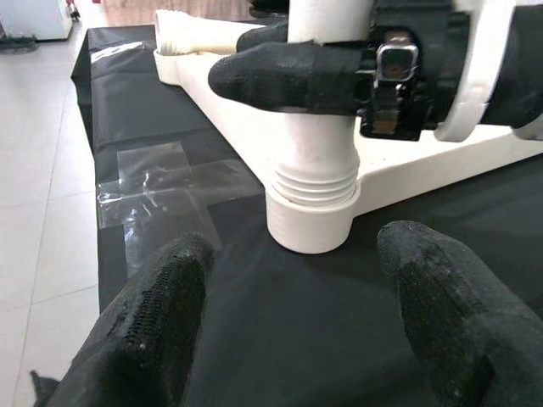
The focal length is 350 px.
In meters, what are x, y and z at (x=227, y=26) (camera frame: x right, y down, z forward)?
(-0.050, -0.206, 0.394)

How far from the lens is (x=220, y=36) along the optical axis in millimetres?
395

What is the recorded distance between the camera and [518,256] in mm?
231

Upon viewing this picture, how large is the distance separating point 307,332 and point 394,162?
0.131 metres

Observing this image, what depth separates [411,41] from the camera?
0.114 metres

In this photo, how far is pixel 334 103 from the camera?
5.30 inches

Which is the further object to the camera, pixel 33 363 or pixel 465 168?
pixel 33 363

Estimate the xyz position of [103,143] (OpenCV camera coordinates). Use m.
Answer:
(-0.171, -0.061, 0.347)

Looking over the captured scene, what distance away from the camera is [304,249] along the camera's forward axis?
0.225 meters

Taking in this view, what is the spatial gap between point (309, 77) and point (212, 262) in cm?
7.7

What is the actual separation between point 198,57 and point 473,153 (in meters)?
0.319

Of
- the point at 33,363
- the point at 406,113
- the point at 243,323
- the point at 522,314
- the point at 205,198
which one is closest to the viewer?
the point at 522,314

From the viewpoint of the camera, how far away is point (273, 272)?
218 mm

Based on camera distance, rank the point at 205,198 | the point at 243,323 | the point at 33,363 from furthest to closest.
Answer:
the point at 33,363 > the point at 205,198 > the point at 243,323

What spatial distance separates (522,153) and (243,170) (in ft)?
0.837

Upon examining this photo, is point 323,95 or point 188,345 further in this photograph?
point 323,95

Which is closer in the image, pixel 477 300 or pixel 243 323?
pixel 477 300

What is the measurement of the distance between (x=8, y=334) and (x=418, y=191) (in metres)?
1.019

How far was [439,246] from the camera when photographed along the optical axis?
7.5 centimetres

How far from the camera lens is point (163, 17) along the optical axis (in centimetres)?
40.9

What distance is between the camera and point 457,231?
25.0 centimetres

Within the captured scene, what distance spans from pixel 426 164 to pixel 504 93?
0.140 m

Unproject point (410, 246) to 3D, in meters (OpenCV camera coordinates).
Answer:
(0.034, 0.011, 0.082)
